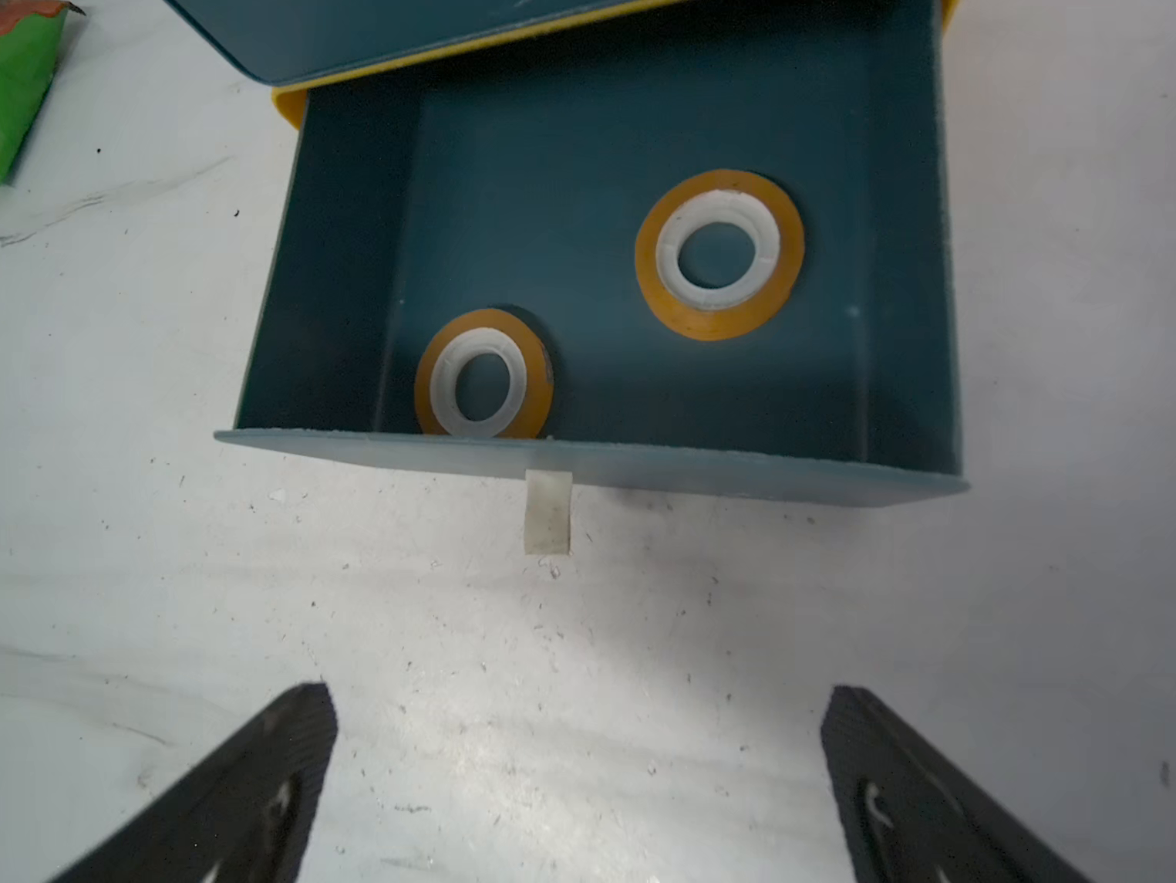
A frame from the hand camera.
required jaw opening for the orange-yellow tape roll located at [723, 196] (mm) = 54
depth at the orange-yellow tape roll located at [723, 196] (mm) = 177
